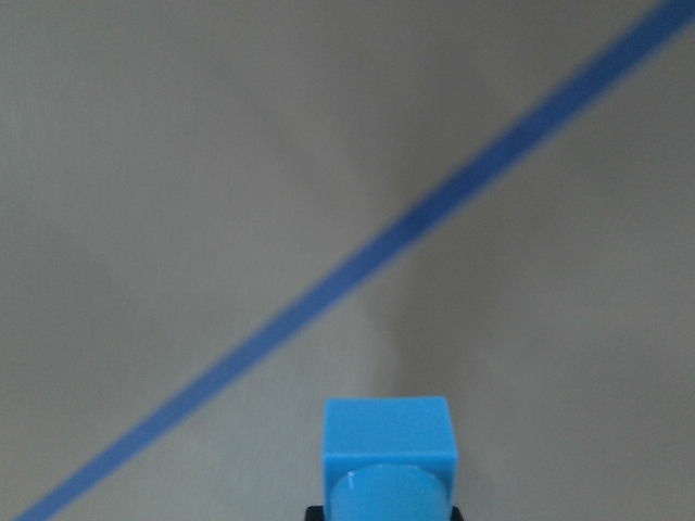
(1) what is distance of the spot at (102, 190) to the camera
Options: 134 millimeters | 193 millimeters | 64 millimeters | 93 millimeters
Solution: 193 millimeters
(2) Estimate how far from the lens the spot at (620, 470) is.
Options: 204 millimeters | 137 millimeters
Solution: 204 millimeters
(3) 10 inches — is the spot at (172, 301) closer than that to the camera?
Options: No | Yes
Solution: Yes
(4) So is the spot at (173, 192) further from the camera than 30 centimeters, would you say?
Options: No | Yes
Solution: No
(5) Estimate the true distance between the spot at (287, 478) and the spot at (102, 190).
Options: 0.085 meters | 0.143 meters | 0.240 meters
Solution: 0.143 meters
